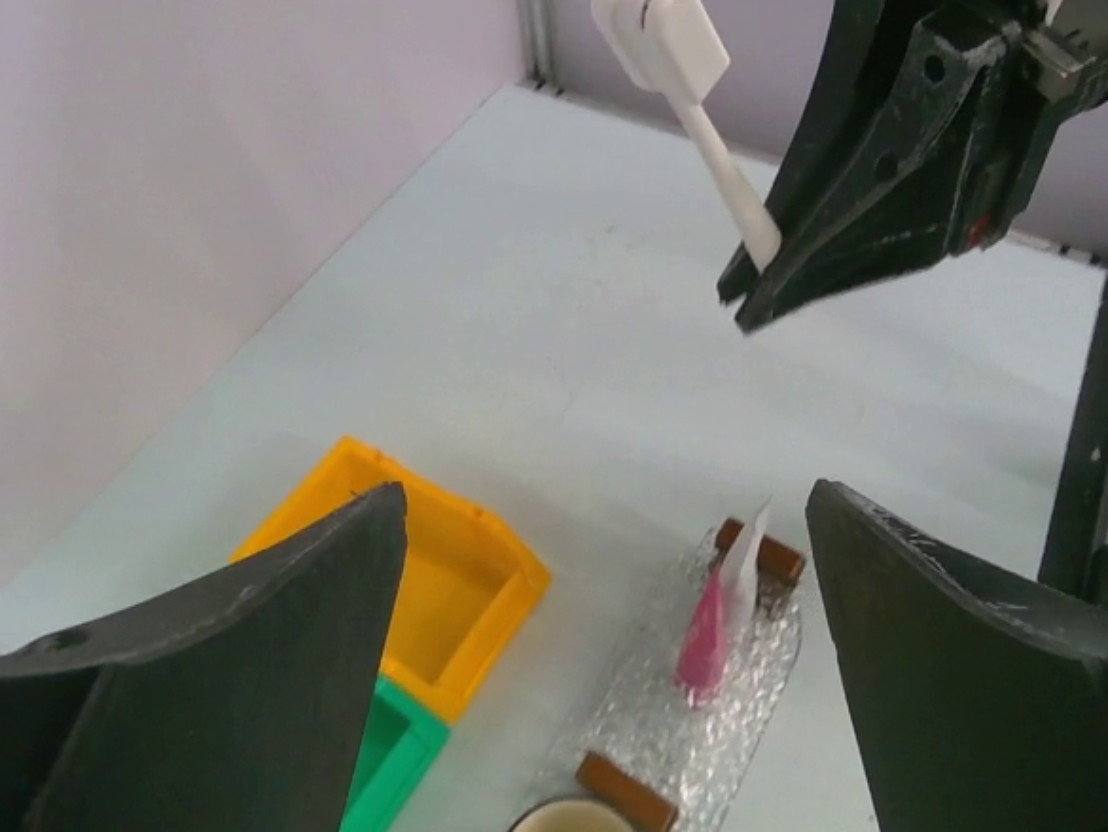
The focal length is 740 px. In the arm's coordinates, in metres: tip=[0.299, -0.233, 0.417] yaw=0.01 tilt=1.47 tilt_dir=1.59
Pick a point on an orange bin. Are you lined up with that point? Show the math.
Orange bin: at (474, 582)
Where the gripper would land if it went straight down: (638, 773)
Gap right in the image ≈ -0.121 m
Gap up in the image ≈ 0.130 m
Image right, in the arm's axes = (cos(yaw), sin(yaw)) = (cos(0.01), sin(0.01)) = (1.000, 0.010)
Image up, in the arm's axes = (-sin(yaw), cos(yaw)) = (-0.010, 1.000)
Move = gap right × image right + gap up × image up = -0.121 × (1.000, 0.010) + 0.130 × (-0.010, 1.000) = (-0.122, 0.129) m
Goal = tip + move = (0.299, -0.233) + (-0.122, 0.129) = (0.177, -0.104) m
Distance to move = √((-0.122)² + 0.129²) = 0.178 m
Lined up (within 0.02 m)? 0.178 ≥ 0.02, so no
